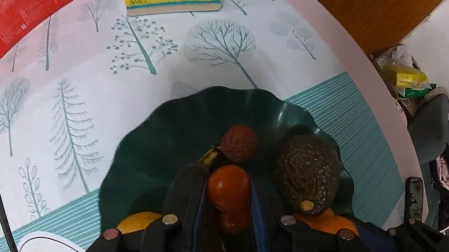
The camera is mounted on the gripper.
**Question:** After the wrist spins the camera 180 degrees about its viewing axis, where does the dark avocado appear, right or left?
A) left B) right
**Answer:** A

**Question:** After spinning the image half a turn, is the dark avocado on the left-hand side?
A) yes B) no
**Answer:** A

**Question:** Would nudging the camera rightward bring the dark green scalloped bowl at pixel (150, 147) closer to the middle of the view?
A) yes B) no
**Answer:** B

